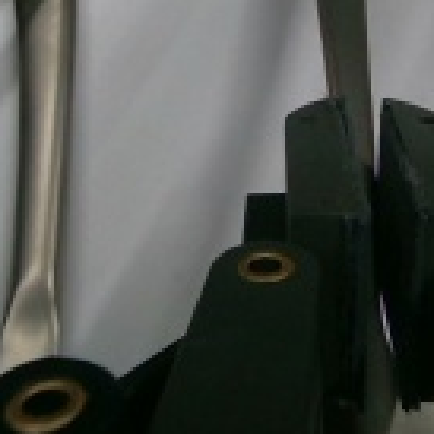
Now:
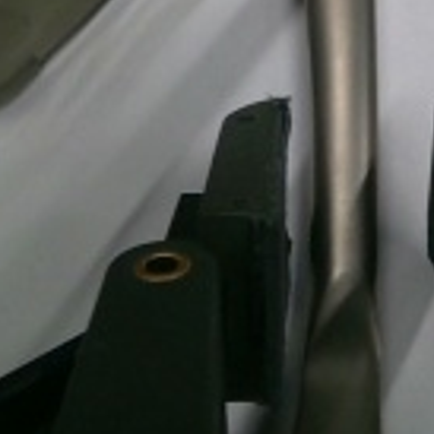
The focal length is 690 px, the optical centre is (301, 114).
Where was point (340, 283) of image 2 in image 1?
[34, 284]
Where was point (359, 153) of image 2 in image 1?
[56, 186]
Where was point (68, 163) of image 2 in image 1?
out of view
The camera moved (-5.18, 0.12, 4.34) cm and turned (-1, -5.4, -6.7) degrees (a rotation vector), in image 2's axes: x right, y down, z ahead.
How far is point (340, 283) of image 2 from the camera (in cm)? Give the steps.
In image 1: (34, 284)
Lens distortion: small
Corrected for the turn = (34, 284) rotated by (1, 5.4, 6.7) degrees = (91, 239)
Disparity in x = 91 - 340 = -249 px
Pixels from centre = 91 - 301 = -210 px
Depth = (focal length * move right - pixels from centre * move ahead) / disparity = (690 * (-5.18) - (-210) * 4.34) / (-249) = (-3574.2 - (-911.4)) / (-249) = -2662.8 / (-249) = 10.7 cm
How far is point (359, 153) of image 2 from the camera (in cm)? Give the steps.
In image 1: (56, 186)
Lens distortion: small
Corrected for the turn = (56, 186) rotated by (1, 5.4, 6.7) degrees = (121, 148)
Disparity in x = 121 - 359 = -238 px
Pixels from centre = 121 - 301 = -180 px
Depth = (focal length * move right - pixels from centre * move ahead) / disparity = (690 * (-5.18) - (-180) * 4.34) / (-238) = (-3574.2 - (-781.2)) / (-238) = -2793 / (-238) = 11.7 cm
